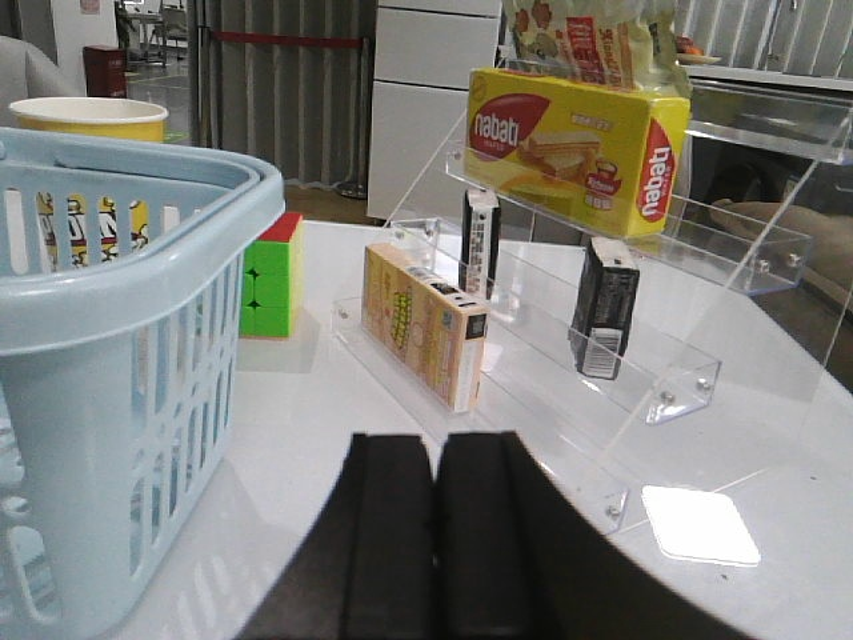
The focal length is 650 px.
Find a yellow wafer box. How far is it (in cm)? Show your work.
Position in the image: (581, 139)
Edge pixels: (560, 215), (581, 84)
Size in the image = sqrt((581 - 560)**2 + (215 - 84)**2) = 133 px
Physical size ~ 9.1 cm
Depth = focal length * physical size / size in the image = 650 * 9.1 / 133 = 44.5 cm
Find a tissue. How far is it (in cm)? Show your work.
Position in the image: (604, 308)
Edge pixels: (590, 376), (617, 241)
Size in the image = sqrt((617 - 590)**2 + (376 - 241)**2) = 138 px
Physical size ~ 8.4 cm
Depth = focal length * physical size / size in the image = 650 * 8.4 / 138 = 39.6 cm
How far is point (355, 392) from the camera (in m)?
0.511
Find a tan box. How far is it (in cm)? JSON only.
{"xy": [423, 326], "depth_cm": 49.6}
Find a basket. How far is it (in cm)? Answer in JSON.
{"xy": [119, 308], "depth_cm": 20.7}
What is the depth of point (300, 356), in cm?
55.5
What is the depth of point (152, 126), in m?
0.538
